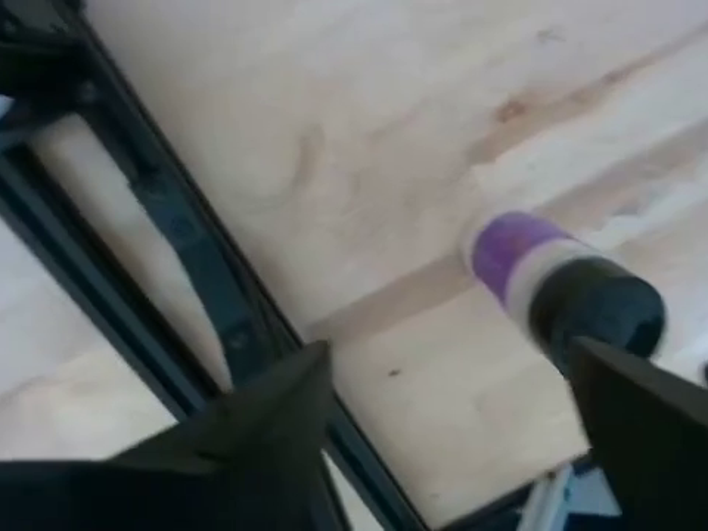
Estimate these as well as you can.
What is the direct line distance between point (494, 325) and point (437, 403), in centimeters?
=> 6.4
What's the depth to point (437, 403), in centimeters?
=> 30.2
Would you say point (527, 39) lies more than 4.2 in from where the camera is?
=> yes
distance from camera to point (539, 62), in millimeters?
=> 236
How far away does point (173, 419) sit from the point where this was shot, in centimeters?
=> 28.8
